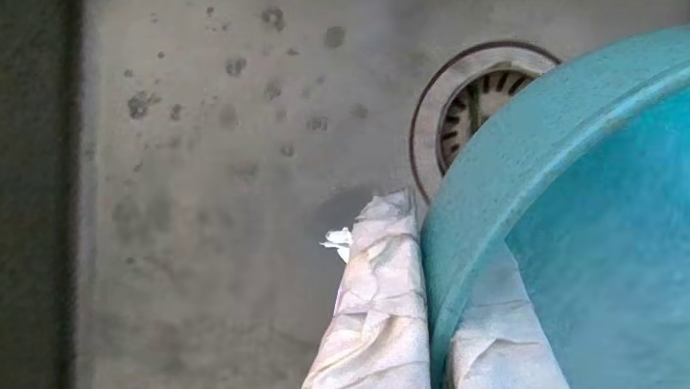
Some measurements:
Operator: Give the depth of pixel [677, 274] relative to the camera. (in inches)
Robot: 6.9 in
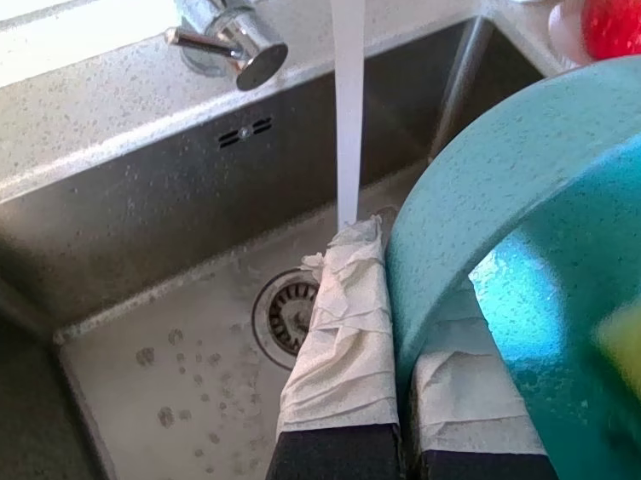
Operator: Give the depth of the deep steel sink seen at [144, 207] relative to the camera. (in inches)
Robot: 19.0 in
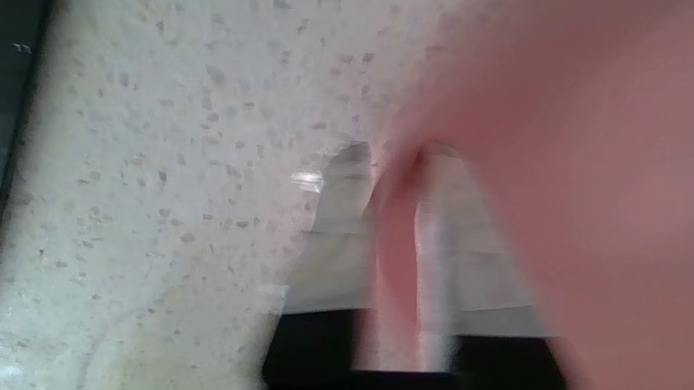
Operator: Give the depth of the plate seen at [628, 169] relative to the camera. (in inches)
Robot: 5.3 in
